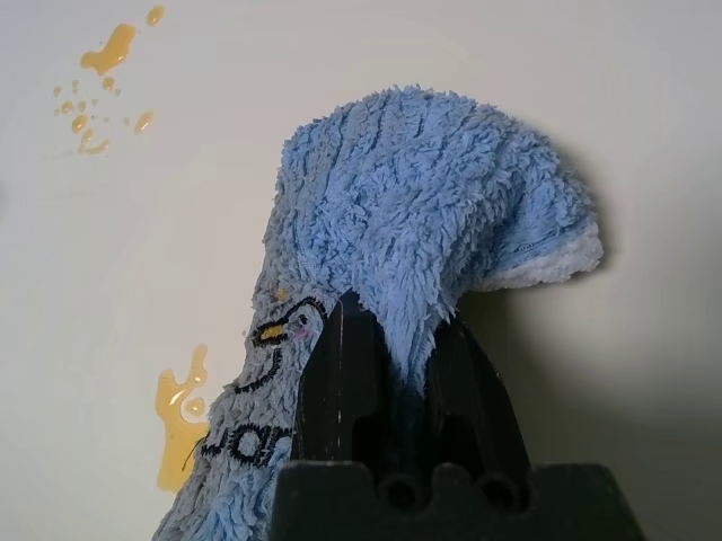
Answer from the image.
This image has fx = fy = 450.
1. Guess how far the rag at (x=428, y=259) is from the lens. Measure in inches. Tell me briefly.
3.8 inches or so.
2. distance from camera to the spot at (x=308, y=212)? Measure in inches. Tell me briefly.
I'd estimate 4.7 inches.
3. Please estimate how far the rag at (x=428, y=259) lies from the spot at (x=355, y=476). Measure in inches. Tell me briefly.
Best guess: 1.9 inches.
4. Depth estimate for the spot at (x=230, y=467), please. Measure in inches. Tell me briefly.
Close to 4.0 inches.
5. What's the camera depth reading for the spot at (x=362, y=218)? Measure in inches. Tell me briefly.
Approximately 4.4 inches.
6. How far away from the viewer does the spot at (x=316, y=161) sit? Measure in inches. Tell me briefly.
5.0 inches from the camera.
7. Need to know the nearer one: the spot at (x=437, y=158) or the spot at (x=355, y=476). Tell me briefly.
The nearer one is the spot at (x=355, y=476).
